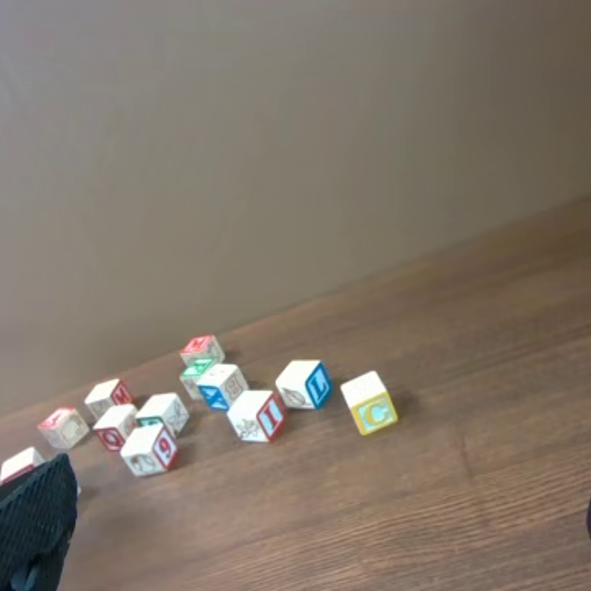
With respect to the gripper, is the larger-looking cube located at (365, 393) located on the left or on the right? right
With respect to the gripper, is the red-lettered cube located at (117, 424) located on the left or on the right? left
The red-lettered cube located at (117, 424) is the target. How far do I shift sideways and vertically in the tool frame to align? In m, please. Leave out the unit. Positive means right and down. -0.200, 0.238
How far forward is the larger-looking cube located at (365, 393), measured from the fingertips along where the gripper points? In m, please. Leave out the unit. 0.251
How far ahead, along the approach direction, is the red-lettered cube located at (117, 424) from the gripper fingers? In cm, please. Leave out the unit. 31.9
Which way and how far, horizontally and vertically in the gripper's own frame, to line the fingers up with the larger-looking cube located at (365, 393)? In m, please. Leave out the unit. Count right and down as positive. 0.021, 0.155
